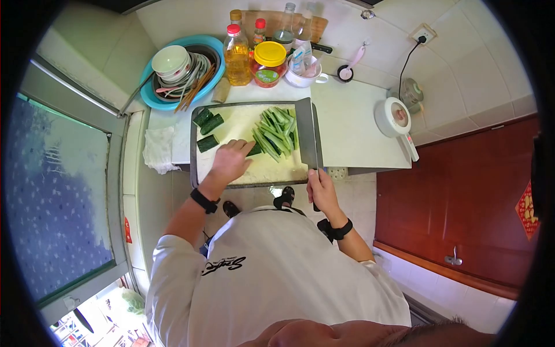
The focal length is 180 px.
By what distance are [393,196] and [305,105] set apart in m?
1.436

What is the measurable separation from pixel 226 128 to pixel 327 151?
0.444 metres

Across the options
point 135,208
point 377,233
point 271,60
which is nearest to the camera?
point 271,60

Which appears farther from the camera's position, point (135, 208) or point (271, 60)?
point (135, 208)

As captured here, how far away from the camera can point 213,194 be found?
1.342 feet

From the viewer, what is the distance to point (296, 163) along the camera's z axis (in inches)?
22.24

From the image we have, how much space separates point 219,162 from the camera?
434 millimetres

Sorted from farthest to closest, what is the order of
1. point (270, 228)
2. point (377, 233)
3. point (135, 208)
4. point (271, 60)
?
point (377, 233) > point (135, 208) > point (271, 60) > point (270, 228)

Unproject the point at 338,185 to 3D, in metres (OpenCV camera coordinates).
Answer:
(0.556, 0.081, 1.473)

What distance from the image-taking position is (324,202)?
422 mm

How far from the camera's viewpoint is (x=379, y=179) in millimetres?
1538

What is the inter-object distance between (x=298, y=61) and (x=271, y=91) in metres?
0.147

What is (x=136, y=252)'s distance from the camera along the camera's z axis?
47.8 centimetres

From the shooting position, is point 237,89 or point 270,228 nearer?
point 270,228

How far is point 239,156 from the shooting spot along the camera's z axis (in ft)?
1.458

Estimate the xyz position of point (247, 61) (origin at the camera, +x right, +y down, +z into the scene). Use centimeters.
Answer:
(-8.3, -35.0, 45.4)

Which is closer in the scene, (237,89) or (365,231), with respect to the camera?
(237,89)

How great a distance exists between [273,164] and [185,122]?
334 millimetres

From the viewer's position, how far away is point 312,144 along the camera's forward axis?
43.7 cm

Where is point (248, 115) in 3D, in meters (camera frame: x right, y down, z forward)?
(-0.085, -0.200, 0.553)

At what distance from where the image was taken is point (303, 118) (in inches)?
17.31

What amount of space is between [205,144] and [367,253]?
56.6cm

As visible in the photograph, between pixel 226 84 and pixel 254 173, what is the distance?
1.064 ft
